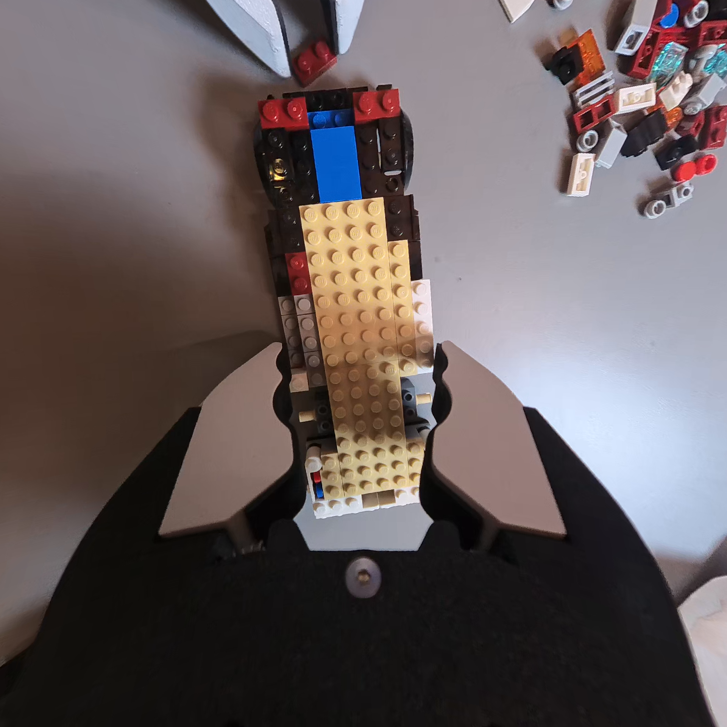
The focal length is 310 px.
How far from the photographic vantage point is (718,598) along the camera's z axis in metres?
0.193

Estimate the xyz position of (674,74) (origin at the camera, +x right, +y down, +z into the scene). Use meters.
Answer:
(0.132, -0.123, 0.130)

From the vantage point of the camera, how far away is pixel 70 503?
6.12 inches

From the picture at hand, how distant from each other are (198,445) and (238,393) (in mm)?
22

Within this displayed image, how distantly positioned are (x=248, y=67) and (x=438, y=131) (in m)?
0.079

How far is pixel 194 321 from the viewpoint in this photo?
0.458ft

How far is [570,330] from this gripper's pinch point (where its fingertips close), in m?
0.108

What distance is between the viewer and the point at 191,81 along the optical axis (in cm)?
11.7

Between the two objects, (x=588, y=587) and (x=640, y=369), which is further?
(x=640, y=369)

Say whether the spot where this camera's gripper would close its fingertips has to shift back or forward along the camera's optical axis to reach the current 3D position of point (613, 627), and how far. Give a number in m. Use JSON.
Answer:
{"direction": "back", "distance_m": 0.097}

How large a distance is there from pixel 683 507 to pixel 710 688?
9.9 cm

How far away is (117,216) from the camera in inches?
4.96

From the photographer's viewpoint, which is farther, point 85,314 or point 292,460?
point 85,314

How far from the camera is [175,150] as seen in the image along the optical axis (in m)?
0.122

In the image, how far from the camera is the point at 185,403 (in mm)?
149

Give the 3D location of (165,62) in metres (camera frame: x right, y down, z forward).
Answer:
(-0.075, -0.113, 0.115)

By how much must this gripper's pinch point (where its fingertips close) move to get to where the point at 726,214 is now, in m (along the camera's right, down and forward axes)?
(0.178, -0.065, 0.005)

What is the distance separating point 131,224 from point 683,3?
9.40 inches

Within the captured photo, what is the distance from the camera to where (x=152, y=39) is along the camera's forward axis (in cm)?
11.3

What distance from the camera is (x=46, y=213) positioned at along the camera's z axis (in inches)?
4.86

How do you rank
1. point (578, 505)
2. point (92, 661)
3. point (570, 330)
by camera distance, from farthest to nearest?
point (570, 330)
point (578, 505)
point (92, 661)

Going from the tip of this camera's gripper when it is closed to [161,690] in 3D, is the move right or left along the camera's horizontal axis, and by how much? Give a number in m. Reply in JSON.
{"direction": "left", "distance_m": 0.025}

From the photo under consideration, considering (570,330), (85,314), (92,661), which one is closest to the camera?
(92,661)

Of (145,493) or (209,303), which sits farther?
(209,303)

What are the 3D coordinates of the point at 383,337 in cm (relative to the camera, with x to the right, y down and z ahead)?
(0.8, -1.1, 12.8)

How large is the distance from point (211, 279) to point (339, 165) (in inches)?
2.85

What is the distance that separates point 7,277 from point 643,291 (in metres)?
0.293
